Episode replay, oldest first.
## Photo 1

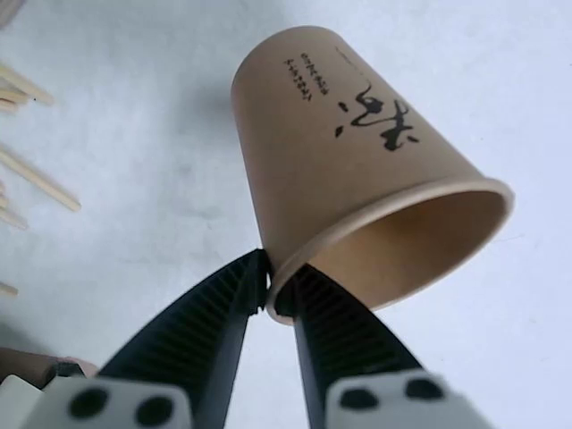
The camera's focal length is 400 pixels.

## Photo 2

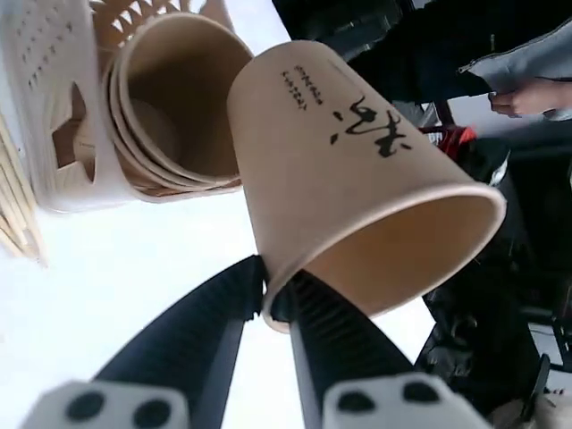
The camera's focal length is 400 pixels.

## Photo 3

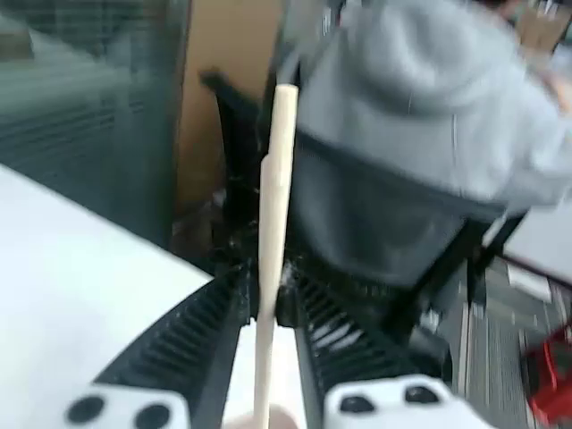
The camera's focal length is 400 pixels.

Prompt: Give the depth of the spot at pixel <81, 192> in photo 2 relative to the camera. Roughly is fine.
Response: 24 centimeters

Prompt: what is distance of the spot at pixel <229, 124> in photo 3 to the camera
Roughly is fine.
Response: 65 centimeters

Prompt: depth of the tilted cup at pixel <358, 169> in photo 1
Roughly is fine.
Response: 11 centimeters

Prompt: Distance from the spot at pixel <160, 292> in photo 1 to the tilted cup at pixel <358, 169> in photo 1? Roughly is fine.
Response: 18 centimeters

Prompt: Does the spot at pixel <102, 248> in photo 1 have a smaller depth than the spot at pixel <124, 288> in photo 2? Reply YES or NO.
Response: YES

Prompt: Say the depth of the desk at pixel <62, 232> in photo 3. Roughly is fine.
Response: 52 centimeters

